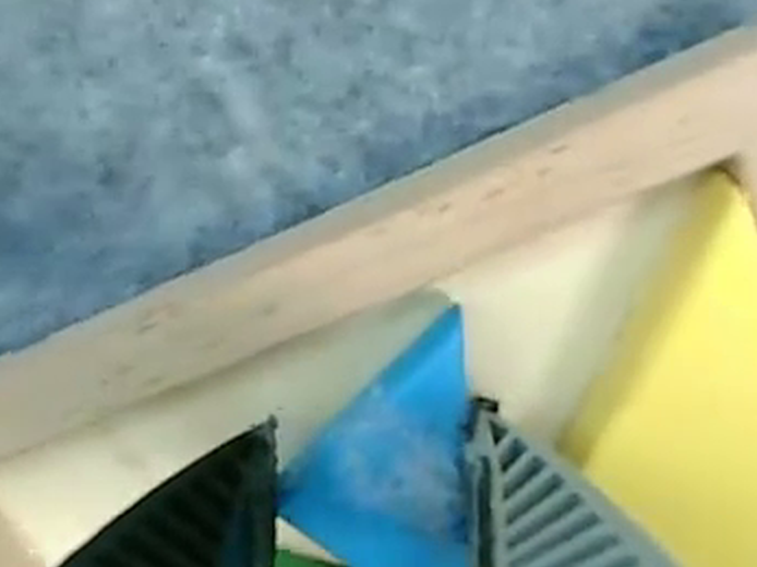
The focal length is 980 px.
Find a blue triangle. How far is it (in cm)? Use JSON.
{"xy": [371, 489], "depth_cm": 11.8}
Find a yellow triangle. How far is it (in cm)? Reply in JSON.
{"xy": [701, 430], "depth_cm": 11.3}
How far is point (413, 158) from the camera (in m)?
0.110
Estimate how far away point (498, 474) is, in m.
0.108
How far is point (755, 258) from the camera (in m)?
0.103
